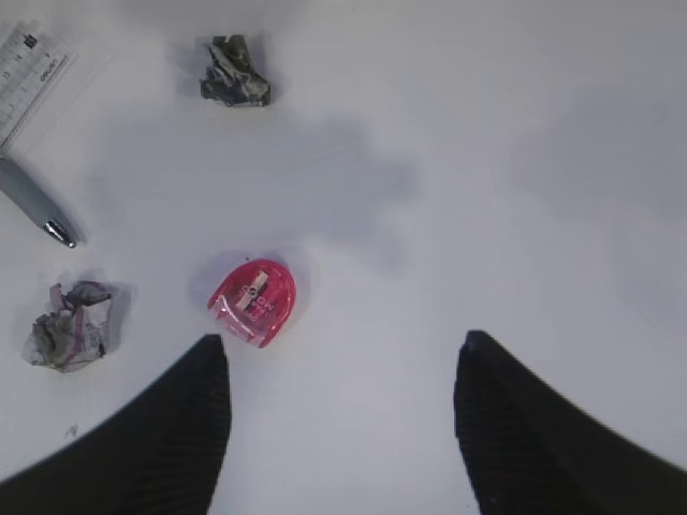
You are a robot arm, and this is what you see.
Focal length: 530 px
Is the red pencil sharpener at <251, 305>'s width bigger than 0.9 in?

yes

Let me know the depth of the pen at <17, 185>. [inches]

10.3 in

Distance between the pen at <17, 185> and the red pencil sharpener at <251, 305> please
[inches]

5.1 in

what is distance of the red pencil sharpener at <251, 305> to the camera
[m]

0.258 m

